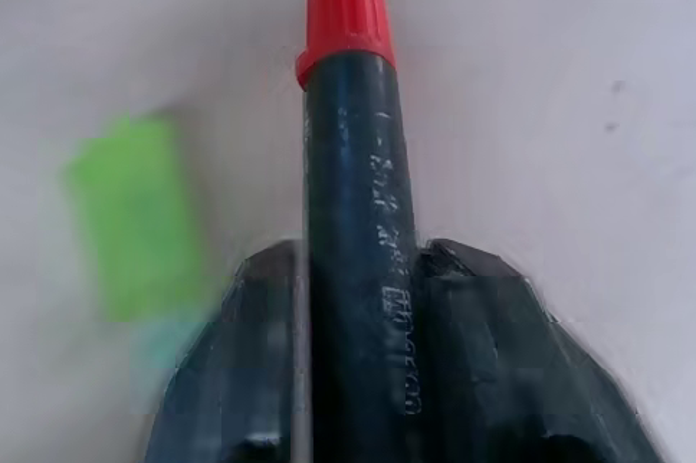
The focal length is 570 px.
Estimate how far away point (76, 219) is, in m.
0.11
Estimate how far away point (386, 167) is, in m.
0.09
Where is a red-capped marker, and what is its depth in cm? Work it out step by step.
Location: (350, 150)
Endpoints: (308, 258), (415, 254)
Size in the image = sqrt((415 - 308)^2 + (258 - 254)^2) = 107 px
True size ≈ 1.6 cm
Depth = focal length * true size / size in the image = 570 * 1.6 / 107 = 8.5 cm
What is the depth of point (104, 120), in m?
0.12
